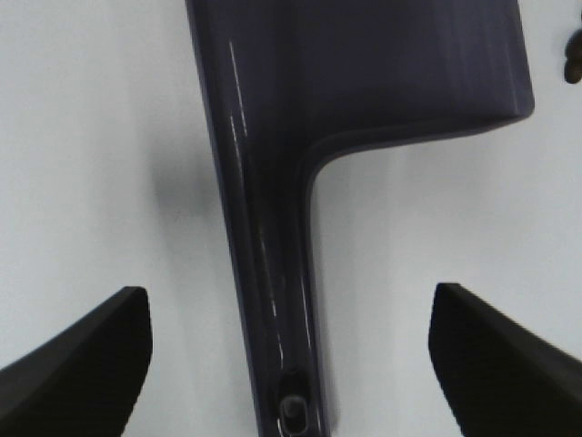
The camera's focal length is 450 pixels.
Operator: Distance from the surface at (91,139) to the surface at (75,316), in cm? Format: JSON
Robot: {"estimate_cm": 7}
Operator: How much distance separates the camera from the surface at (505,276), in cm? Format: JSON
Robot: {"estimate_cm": 19}
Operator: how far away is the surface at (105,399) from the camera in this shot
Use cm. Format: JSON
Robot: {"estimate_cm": 9}
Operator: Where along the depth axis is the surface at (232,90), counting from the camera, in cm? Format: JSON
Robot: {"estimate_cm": 16}
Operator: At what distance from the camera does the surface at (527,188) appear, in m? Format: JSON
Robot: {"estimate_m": 0.18}
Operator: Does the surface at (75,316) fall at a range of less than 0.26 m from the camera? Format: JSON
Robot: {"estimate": true}
